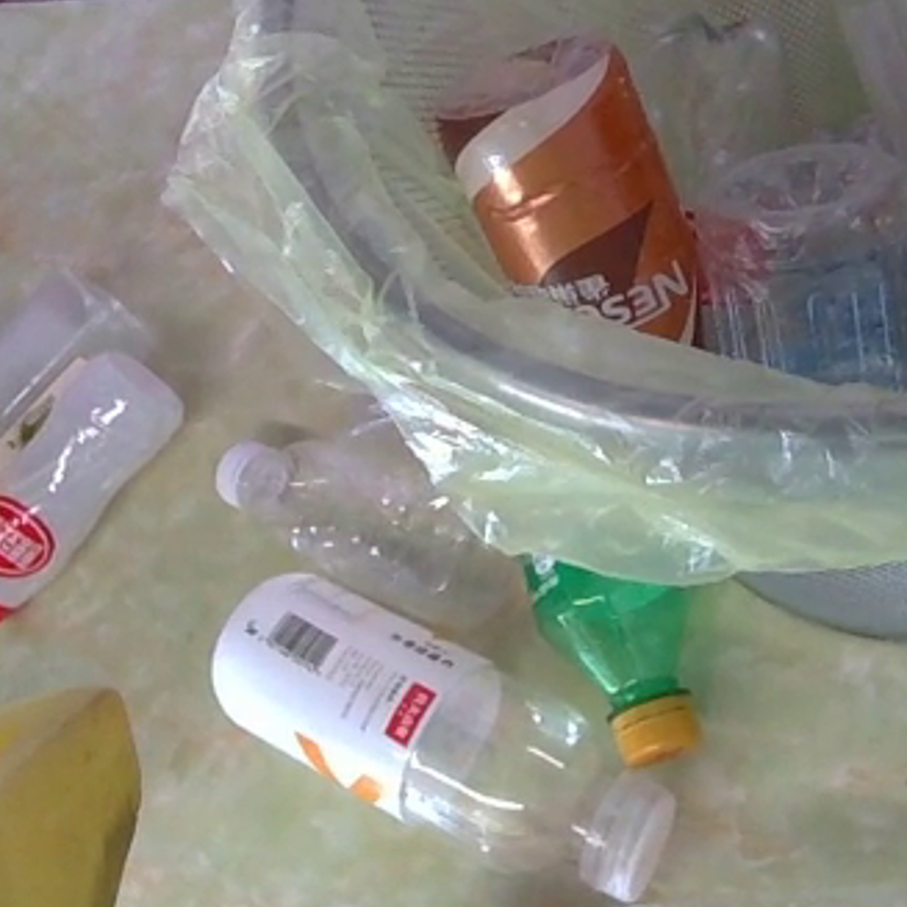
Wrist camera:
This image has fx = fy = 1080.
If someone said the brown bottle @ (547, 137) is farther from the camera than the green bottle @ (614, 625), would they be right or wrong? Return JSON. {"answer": "wrong"}
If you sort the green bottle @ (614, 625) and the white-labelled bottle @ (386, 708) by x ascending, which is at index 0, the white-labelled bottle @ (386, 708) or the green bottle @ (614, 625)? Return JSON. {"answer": "the white-labelled bottle"}
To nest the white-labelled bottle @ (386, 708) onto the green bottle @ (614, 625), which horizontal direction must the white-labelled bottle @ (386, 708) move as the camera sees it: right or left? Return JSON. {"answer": "right"}
